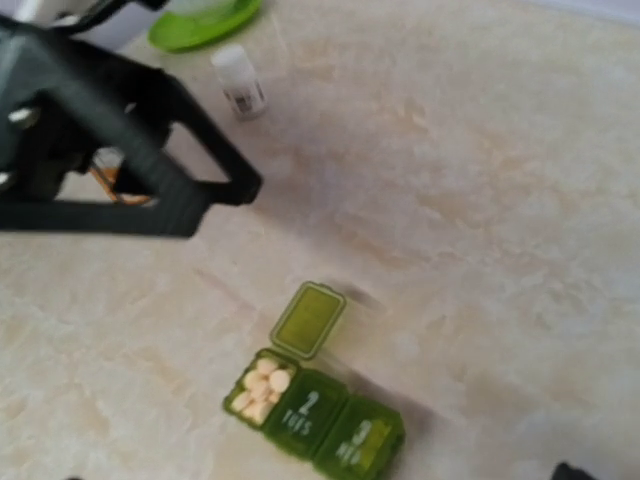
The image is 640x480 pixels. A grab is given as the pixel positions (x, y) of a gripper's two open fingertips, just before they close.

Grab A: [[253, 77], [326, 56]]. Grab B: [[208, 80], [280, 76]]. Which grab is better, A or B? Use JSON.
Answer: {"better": "B", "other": "finger_hits_object"}

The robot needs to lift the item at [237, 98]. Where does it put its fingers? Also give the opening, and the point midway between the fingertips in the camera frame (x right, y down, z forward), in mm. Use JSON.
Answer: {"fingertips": [[212, 96], [268, 72]], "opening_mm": 53, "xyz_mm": [-65, -135, 430]}

